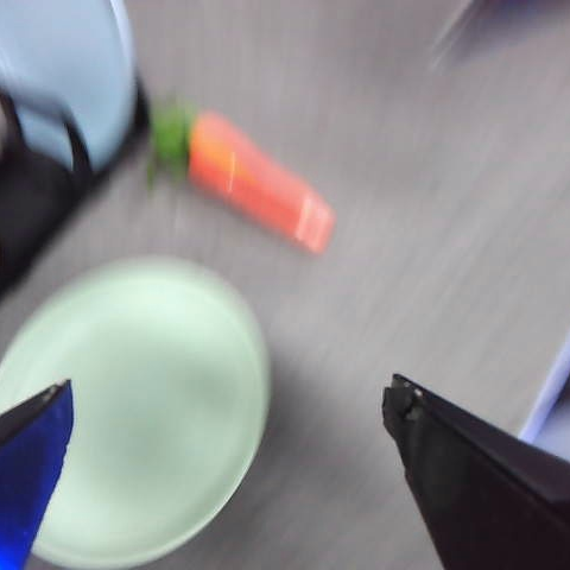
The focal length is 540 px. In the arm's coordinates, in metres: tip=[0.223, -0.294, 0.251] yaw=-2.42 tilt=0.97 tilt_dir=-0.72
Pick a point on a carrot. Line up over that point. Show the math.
Carrot: pixel (201, 147)
Going straight down, the gripper lands at: (309, 550)
Offset right in the image ≈ -0.059 m
Offset up in the image ≈ 0.297 m
Image right, in the arm's axes = (cos(yaw), sin(yaw)) = (cos(-2.42), sin(-2.42)) = (-0.751, -0.661)
Image up, in the arm's axes = (-sin(yaw), cos(yaw)) = (0.661, -0.751)
Move = offset right × image right + offset up × image up = -0.059 × (-0.751, -0.661) + 0.297 × (0.661, -0.751) = (0.241, -0.184) m
Target = tip + move = (0.223, -0.294) + (0.241, -0.184) = (0.464, -0.478) m
Length of the move = √(0.241² + (-0.184)²) = 0.303 m
Lined up already (within 0.02 m)? 0.303 ≥ 0.02, so no
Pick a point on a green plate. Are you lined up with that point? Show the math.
Green plate: pixel (158, 347)
Going straight down, the gripper lands at: (309, 550)
Offset right in the image ≈ -0.101 m
Offset up in the image ≈ 0.141 m
Image right, in the arm's axes = (cos(yaw), sin(yaw)) = (cos(-2.42), sin(-2.42)) = (-0.751, -0.661)
Image up, in the arm's axes = (-sin(yaw), cos(yaw)) = (0.661, -0.751)
Move = offset right × image right + offset up × image up = -0.101 × (-0.751, -0.661) + 0.141 × (0.661, -0.751) = (0.169, -0.039) m
Target = tip + move = (0.223, -0.294) + (0.169, -0.039) = (0.392, -0.333) m
Length of the move = √(0.169² + (-0.039)²) = 0.173 m
Lined up (within 0.02 m)? 0.173 ≥ 0.02, so no
